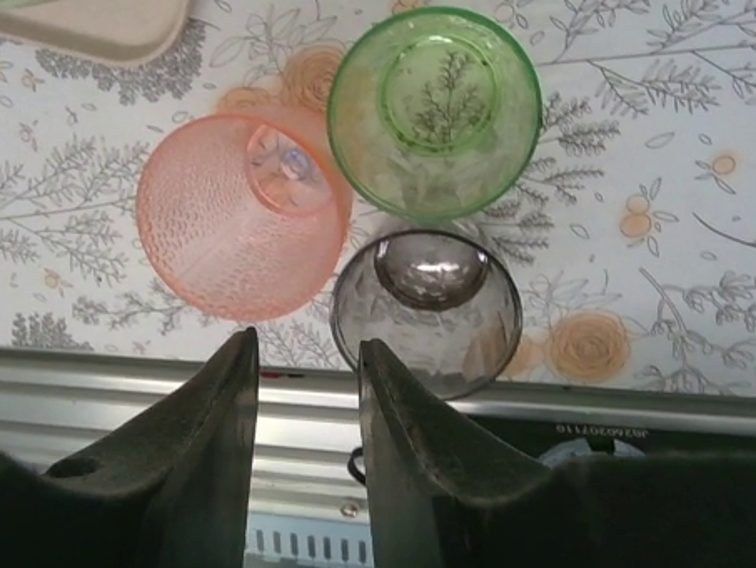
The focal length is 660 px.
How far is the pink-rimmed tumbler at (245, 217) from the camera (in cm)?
24.3
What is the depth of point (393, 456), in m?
0.08
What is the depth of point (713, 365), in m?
0.32
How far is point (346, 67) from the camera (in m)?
0.23
